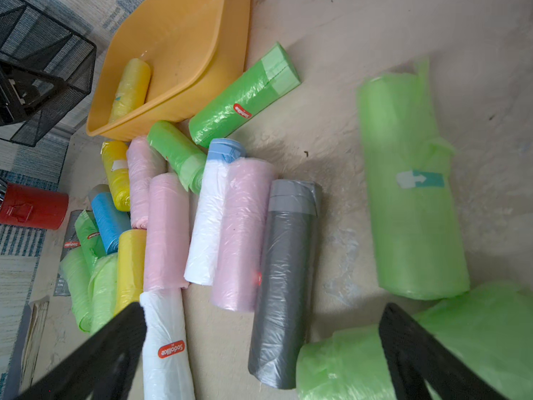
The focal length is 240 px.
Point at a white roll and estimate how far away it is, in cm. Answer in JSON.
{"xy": [167, 376], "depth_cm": 24.2}
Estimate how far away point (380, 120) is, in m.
0.171
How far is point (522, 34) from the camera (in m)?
0.177
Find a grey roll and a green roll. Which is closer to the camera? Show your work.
Grey roll: pixel (279, 325), depth ≈ 18.7 cm
Green roll: pixel (270, 79), depth ≈ 26.2 cm
Depths: 18.7 < 26.2
Closer: grey roll
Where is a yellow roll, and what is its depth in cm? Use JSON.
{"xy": [136, 78], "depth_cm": 48.5}
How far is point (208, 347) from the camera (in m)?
0.264
